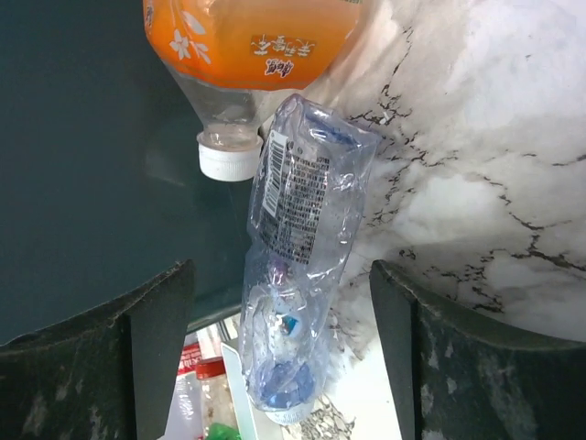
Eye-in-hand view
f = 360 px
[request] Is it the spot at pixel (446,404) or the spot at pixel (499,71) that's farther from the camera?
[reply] Of the spot at pixel (446,404) and the spot at pixel (499,71), the one with the larger depth is the spot at pixel (499,71).
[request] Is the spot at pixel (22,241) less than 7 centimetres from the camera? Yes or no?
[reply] no
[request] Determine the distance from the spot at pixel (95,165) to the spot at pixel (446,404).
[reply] The segment joining the spot at pixel (95,165) and the spot at pixel (446,404) has a length of 18.4 centimetres.
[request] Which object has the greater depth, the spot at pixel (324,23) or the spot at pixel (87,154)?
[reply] As for the spot at pixel (324,23) and the spot at pixel (87,154), the farther away is the spot at pixel (87,154).
